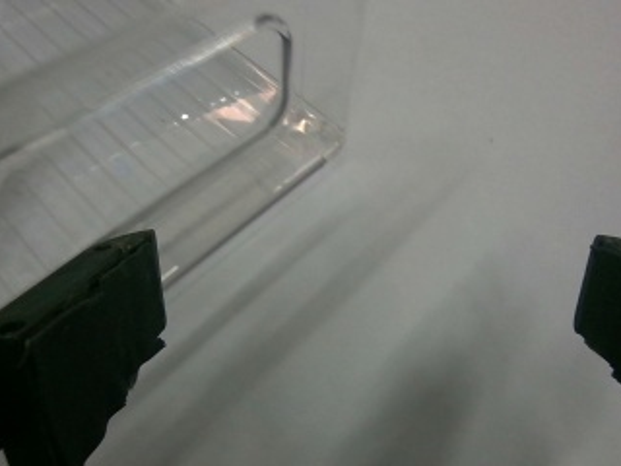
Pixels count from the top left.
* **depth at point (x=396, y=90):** 0.171 m
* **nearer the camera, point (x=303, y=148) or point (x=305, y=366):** point (x=305, y=366)
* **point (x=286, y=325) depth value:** 0.123 m
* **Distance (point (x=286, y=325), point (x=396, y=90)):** 0.107 m
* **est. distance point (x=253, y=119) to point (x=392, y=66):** 0.066 m
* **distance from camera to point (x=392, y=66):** 0.177 m
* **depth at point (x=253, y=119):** 0.159 m
